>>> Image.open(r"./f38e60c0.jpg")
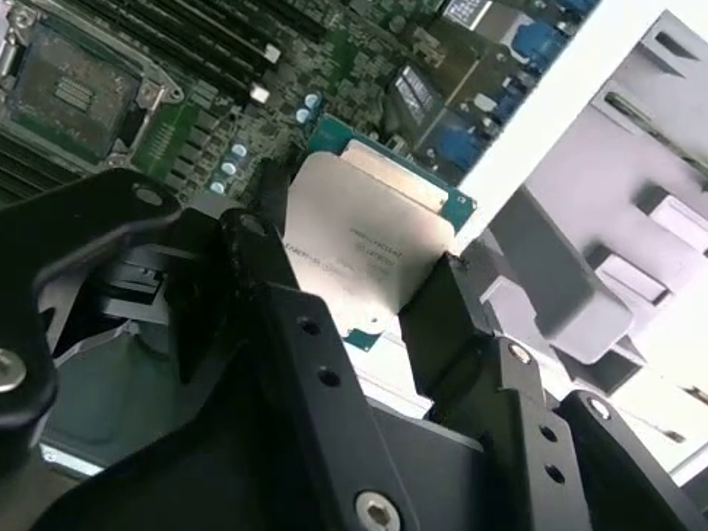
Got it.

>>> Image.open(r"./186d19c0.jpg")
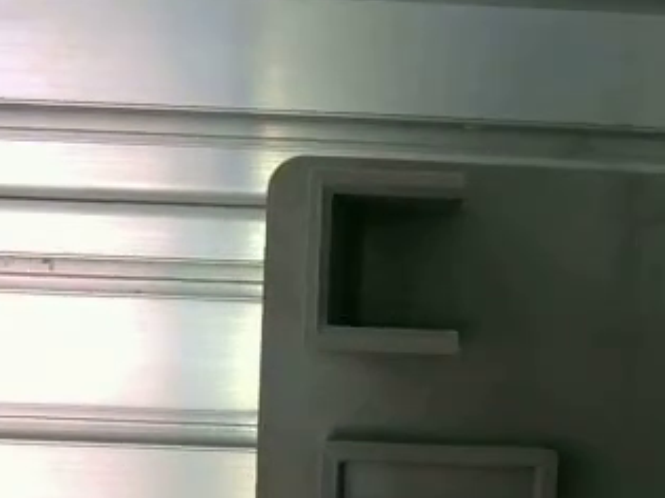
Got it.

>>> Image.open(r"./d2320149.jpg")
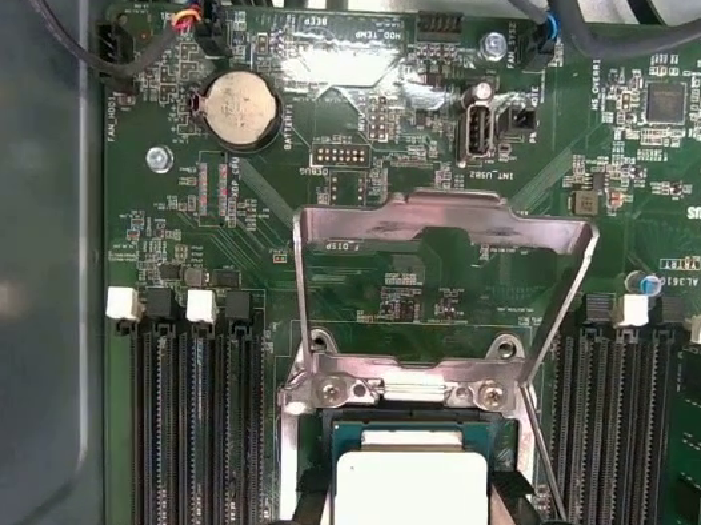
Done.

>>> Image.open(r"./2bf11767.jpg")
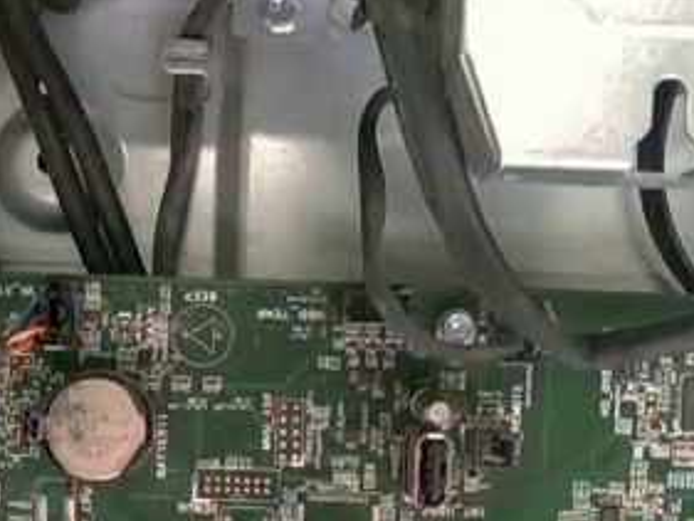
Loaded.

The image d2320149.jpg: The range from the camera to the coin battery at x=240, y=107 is 150 millimeters.
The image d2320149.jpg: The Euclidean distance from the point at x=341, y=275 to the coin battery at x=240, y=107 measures 55 millimeters.
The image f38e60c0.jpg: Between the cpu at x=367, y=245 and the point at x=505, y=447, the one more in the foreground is the point at x=505, y=447.
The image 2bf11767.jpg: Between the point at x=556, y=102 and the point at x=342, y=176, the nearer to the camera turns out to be the point at x=556, y=102.
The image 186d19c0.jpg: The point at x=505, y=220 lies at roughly 213 millimeters from the camera.
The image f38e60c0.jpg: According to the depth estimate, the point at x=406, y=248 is 147 millimeters from the camera.
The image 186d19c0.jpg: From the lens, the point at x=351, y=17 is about 226 millimeters away.
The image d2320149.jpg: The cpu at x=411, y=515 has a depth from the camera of 140 millimeters.
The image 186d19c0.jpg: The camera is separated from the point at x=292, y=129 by 226 millimeters.
